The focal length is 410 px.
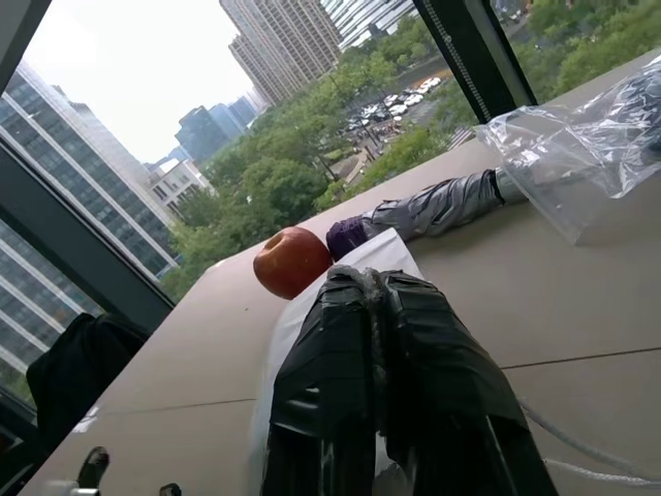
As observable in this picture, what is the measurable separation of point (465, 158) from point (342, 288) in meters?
0.448

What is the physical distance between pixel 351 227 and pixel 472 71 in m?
0.370

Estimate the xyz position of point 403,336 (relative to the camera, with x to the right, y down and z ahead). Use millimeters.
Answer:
(13, 14, 68)

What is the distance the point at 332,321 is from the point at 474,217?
345 mm

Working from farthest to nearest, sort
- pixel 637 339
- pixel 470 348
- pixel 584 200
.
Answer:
pixel 584 200, pixel 637 339, pixel 470 348

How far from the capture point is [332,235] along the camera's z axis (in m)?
0.471

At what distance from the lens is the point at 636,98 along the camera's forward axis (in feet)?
1.040

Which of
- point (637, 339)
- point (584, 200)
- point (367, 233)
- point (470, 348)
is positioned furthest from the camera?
point (367, 233)

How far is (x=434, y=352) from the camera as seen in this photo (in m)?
0.063

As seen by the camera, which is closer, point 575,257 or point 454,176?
point 575,257

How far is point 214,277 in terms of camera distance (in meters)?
0.817

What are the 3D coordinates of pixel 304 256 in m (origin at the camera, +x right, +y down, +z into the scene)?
(-0.023, 0.006, 0.451)

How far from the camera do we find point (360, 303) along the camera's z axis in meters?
0.077

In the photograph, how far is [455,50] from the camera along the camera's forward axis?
24.79 inches

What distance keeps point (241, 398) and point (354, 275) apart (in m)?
0.361

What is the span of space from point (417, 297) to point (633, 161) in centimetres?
29.2

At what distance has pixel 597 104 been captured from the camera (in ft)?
1.161

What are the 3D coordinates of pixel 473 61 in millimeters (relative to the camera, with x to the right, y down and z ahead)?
(230, -294, 630)

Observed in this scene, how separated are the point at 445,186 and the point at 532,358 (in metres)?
0.195

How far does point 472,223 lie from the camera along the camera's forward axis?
0.392 meters

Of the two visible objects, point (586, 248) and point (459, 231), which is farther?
point (459, 231)

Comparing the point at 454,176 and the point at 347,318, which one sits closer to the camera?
the point at 347,318

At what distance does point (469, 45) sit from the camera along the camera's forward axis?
627 mm
